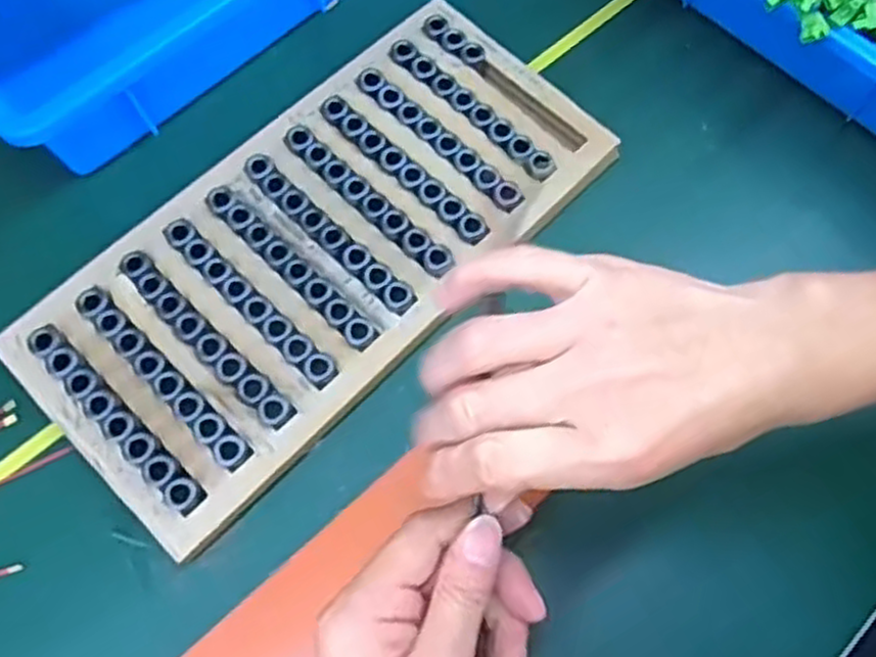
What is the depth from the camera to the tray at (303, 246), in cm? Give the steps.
Opposite edges: (83, 459), (517, 57)
True span across the view ≈ 37.7 cm
Span in the image = √((517 − 83)² + (459 − 57)²) = 592 px
Focal length ≈ 770 px
Depth = focal length × true span ÷ span in the image = 770 × 37.7 ÷ 592 = 49.0 cm
